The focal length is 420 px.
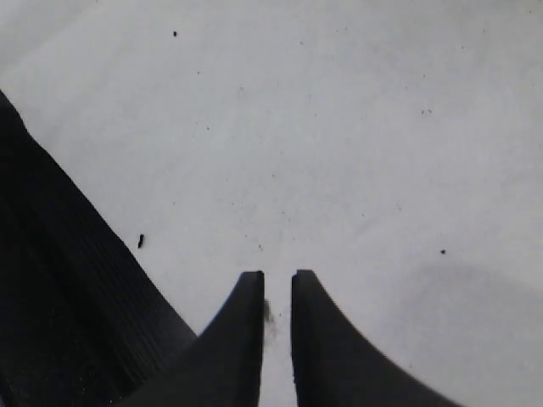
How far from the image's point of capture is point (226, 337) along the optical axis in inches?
3.18

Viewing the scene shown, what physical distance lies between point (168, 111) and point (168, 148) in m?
0.026

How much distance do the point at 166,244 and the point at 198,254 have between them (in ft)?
0.074

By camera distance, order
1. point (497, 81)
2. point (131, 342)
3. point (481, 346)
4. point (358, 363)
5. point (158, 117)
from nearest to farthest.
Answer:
point (358, 363), point (481, 346), point (497, 81), point (131, 342), point (158, 117)

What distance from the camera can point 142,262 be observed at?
0.801ft

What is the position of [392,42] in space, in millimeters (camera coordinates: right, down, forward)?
(62, -75, 220)

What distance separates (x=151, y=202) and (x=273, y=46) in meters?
0.120

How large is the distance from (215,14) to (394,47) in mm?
121

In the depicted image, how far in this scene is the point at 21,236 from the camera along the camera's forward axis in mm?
281

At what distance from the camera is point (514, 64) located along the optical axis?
195 millimetres

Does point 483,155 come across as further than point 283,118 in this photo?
No

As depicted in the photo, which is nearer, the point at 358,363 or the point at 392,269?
the point at 358,363

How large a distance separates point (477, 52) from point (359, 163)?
0.254ft

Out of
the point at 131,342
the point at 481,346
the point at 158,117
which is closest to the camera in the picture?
the point at 481,346

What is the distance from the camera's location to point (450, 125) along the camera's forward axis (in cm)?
19.8

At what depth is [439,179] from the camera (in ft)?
0.635

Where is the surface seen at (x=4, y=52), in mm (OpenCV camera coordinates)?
(-226, -109, 347)

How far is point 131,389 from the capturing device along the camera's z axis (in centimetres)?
22.3

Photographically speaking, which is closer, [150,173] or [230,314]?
[230,314]

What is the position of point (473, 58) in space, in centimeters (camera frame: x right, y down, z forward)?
(9.6, -6.1, 20.3)

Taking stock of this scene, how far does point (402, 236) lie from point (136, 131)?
0.179 meters

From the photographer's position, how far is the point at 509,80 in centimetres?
19.4

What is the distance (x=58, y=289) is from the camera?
0.260 metres
